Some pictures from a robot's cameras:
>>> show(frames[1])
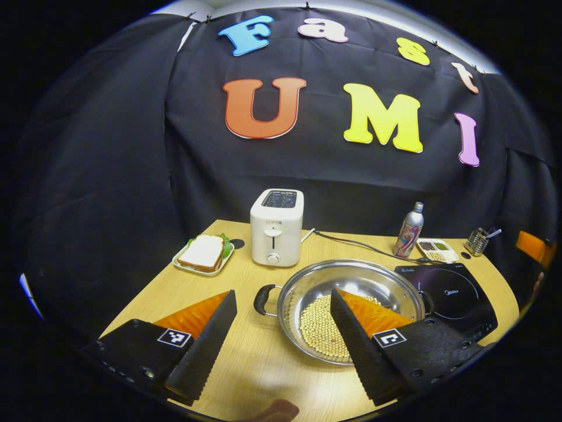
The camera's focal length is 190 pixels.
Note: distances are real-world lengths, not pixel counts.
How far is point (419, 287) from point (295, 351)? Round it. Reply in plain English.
That's roughly 29cm.
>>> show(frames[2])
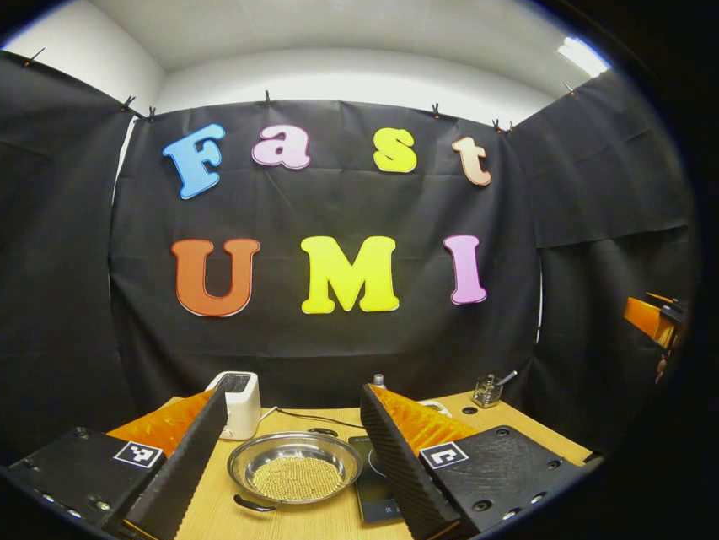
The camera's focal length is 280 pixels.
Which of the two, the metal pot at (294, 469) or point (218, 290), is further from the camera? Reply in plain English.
That's point (218, 290).
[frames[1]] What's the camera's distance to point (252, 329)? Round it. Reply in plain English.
Somewhere near 26cm.
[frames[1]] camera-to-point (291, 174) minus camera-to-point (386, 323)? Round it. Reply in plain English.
Approximately 59cm.
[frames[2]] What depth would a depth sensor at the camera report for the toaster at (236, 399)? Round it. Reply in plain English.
Estimated at 50cm.
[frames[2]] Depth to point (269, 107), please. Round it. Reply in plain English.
Roughly 93cm from the viewpoint.
